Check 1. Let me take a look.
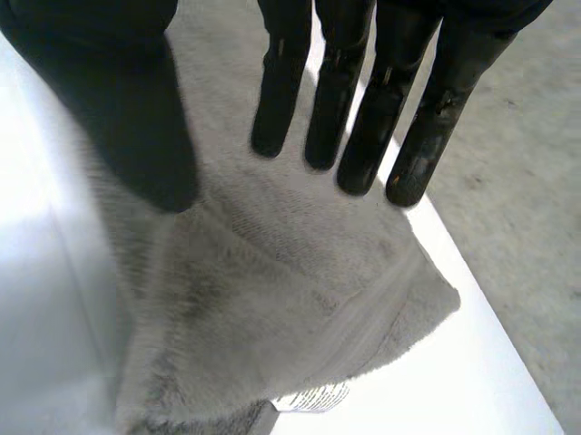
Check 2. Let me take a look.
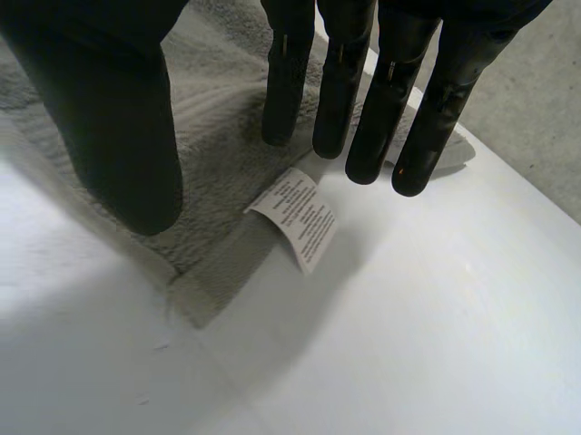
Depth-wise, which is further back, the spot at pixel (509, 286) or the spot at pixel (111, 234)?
the spot at pixel (509, 286)
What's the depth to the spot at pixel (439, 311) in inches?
~7.6 in
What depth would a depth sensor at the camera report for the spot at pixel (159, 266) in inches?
~5.1 in
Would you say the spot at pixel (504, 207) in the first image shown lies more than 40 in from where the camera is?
no
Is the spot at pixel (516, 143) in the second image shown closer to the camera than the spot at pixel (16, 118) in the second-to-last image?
no
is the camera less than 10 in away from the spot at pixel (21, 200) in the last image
yes
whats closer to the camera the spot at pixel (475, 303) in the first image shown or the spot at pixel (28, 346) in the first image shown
the spot at pixel (28, 346) in the first image shown
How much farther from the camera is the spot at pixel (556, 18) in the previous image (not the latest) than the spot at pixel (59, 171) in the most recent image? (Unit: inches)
13.4 in
